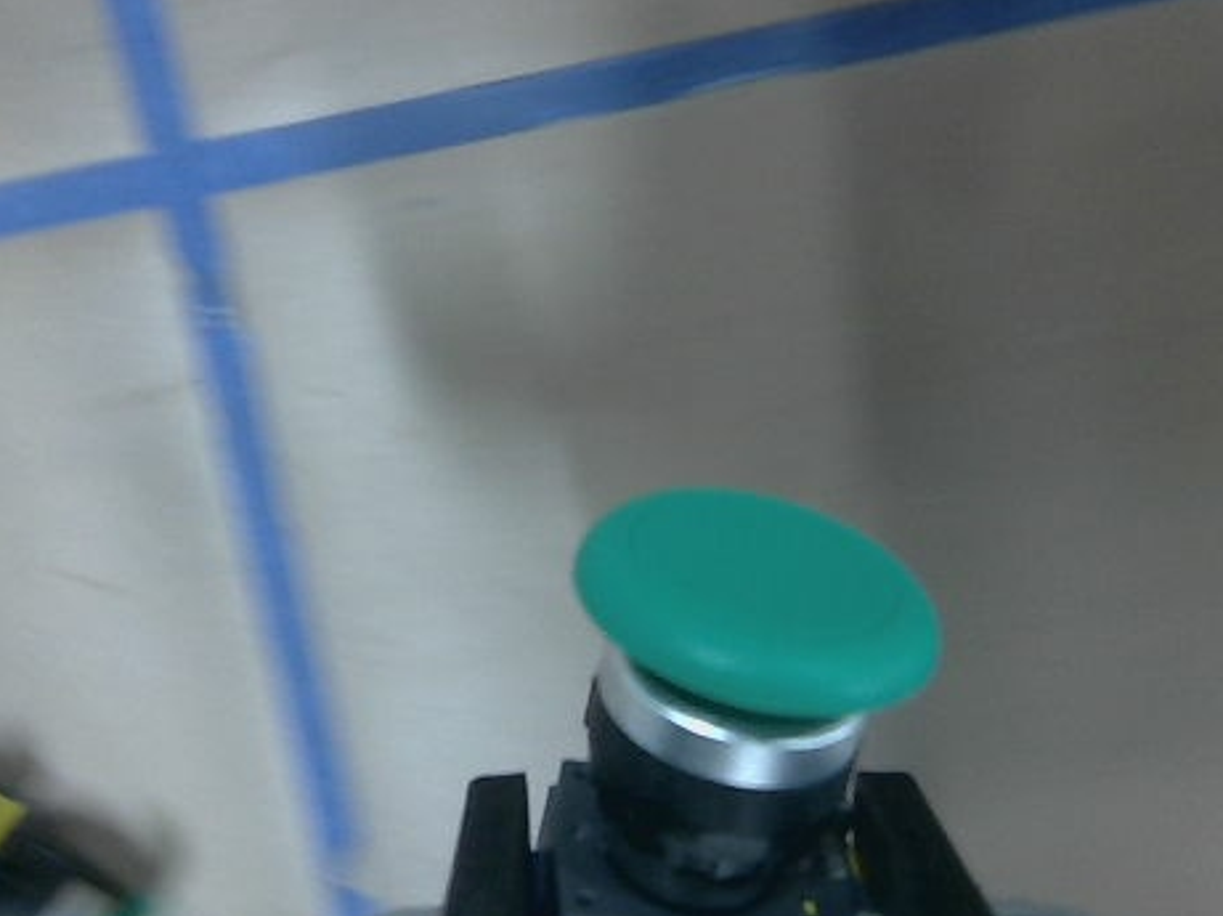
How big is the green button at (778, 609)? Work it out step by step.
Real size ≈ 3.9 cm
Edges: (580, 560), (937, 649)
Apparent size = sqrt((937 - 580)^2 + (649 - 560)^2) = 368 px
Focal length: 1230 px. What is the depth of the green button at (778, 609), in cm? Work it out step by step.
Depth = focal length * real size / apparent size = 1230 * 3.9 / 368 = 13.0 cm
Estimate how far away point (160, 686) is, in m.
0.246
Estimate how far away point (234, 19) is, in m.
0.215
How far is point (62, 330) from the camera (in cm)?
22.8
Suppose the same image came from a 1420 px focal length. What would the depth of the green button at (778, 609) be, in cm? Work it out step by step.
Depth = focal length * real size / apparent size = 1420 * 3.9 / 368 = 15.0 cm
